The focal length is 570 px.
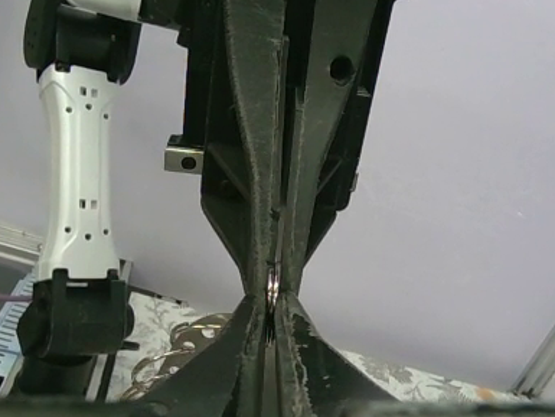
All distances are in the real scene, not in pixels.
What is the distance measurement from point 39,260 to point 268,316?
41.1 centimetres

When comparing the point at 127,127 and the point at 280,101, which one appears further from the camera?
the point at 127,127

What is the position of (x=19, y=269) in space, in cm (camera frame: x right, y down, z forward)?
(-34.9, 8.2, 75.4)

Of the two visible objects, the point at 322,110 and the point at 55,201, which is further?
the point at 55,201

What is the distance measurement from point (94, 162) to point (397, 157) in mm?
456

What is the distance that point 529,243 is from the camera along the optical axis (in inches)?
35.06

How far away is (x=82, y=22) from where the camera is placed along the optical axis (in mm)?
507

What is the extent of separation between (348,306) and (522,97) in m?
0.403

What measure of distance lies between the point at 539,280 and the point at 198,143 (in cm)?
84.3

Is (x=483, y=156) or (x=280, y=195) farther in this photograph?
(x=483, y=156)

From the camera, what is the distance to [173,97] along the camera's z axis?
75.9 cm

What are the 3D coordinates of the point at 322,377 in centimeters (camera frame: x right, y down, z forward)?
(0.7, 2.6, 8.7)

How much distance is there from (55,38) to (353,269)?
54.9cm

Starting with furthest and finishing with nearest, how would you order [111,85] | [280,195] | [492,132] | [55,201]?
[492,132] > [111,85] > [55,201] > [280,195]

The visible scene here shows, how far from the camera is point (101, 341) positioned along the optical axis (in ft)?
1.618

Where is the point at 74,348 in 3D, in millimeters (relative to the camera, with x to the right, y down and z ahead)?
(-175, 121, 479)

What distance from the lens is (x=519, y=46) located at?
770 millimetres

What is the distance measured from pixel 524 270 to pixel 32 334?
746mm

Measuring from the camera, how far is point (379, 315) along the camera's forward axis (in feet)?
3.003

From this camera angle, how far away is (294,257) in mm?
162

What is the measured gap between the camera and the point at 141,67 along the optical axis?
74.2 cm

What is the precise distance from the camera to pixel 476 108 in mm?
798

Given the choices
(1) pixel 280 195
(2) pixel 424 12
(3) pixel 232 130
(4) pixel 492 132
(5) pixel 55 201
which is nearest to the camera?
(1) pixel 280 195
